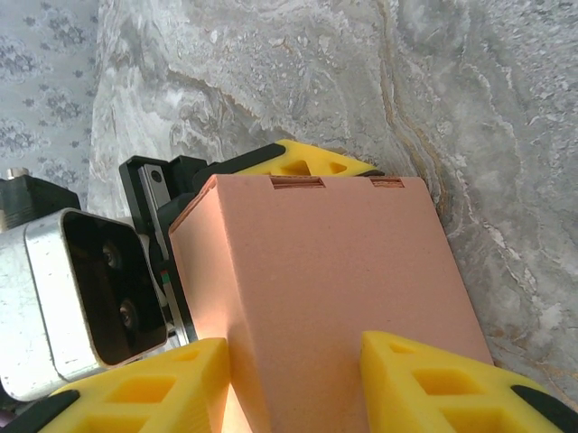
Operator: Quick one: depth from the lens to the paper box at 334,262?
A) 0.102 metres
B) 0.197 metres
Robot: A
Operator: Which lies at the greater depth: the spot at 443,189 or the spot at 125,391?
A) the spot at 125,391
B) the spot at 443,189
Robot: B
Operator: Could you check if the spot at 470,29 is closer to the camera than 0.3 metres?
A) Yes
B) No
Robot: A
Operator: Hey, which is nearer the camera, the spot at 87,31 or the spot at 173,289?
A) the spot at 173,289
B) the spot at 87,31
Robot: A
